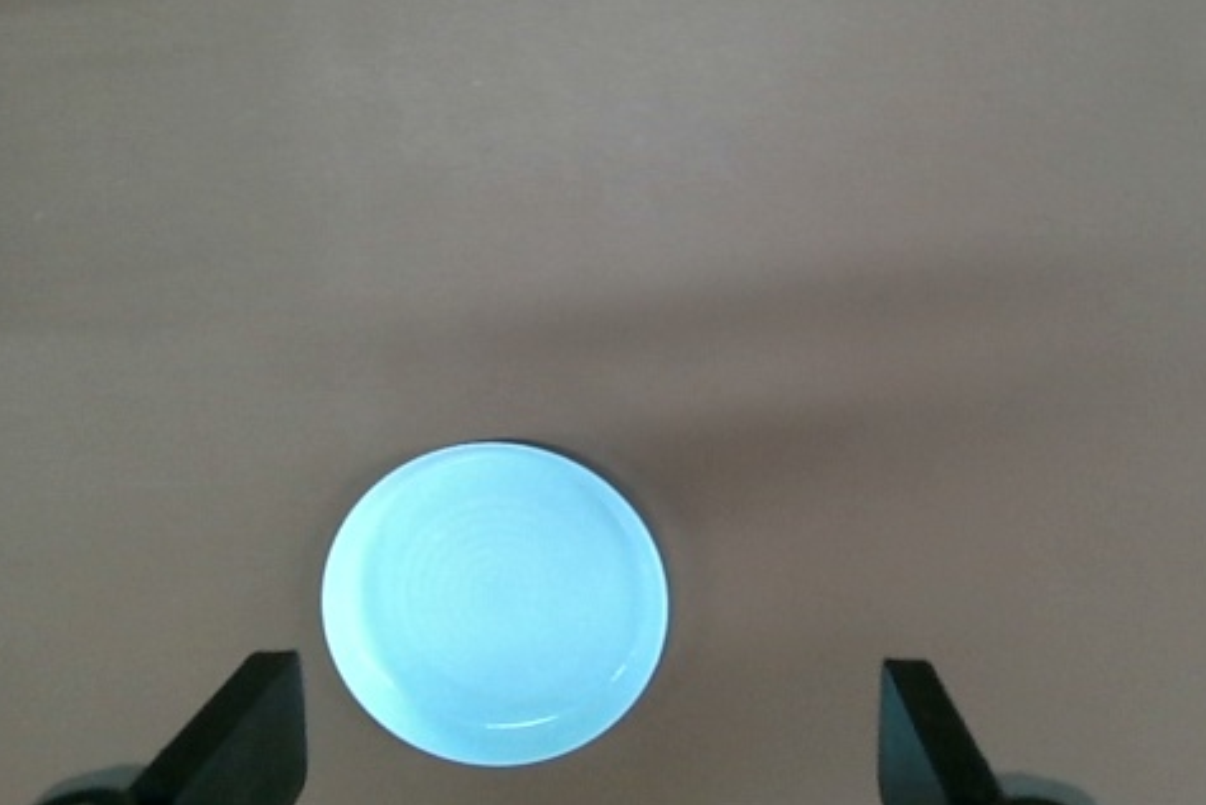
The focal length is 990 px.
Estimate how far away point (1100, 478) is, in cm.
53.3
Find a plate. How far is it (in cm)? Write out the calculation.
Position in the image: (493, 582)
Opposite edges: (323, 604), (666, 604)
Apparent size = 666 - 323 = 343 px
True size ≈ 18.5 cm
Distance from the camera = focal length · true size / apparent size = 990 · 18.5 / 343 = 53.4 cm
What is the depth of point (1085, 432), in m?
0.530
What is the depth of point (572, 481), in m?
0.528
